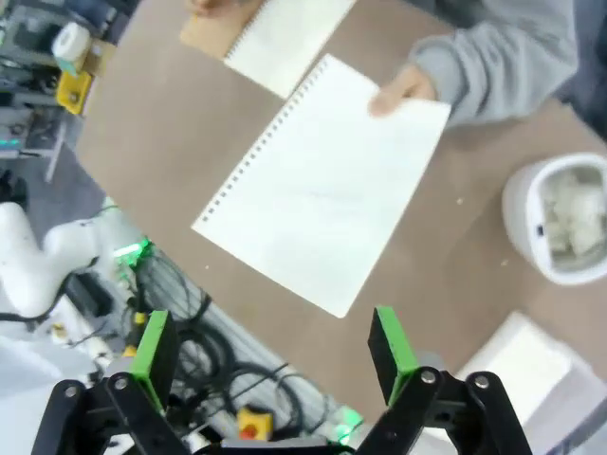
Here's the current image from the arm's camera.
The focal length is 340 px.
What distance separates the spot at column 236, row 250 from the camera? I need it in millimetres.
The range from the camera to the spot at column 236, row 250 is 253 mm.
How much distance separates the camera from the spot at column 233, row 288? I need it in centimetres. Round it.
Measured from the camera, the spot at column 233, row 288 is 59 cm away.
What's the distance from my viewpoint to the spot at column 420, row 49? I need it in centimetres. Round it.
From the viewpoint of this photo, the spot at column 420, row 49 is 32 cm away.
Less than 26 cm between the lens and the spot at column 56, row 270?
no
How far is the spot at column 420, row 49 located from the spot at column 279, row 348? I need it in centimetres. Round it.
The vector from the spot at column 420, row 49 to the spot at column 279, row 348 has a length of 50 cm.
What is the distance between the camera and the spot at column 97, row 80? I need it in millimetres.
The estimated depth of the spot at column 97, row 80 from the camera is 1655 mm.
